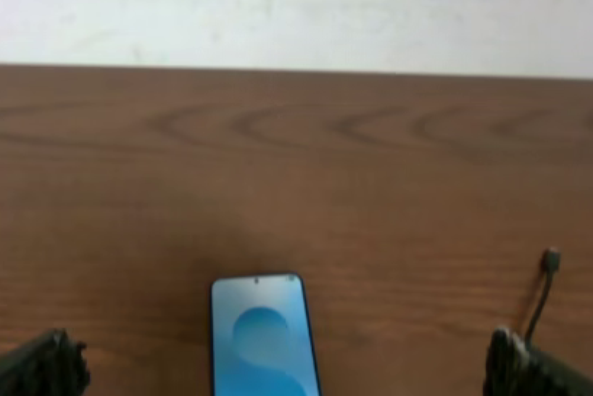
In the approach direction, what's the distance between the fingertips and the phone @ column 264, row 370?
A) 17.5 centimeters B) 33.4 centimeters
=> A) 17.5 centimeters
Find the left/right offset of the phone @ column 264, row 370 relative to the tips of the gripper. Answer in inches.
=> left by 0.7 inches
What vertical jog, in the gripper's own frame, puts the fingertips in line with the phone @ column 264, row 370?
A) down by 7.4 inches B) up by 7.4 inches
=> A) down by 7.4 inches
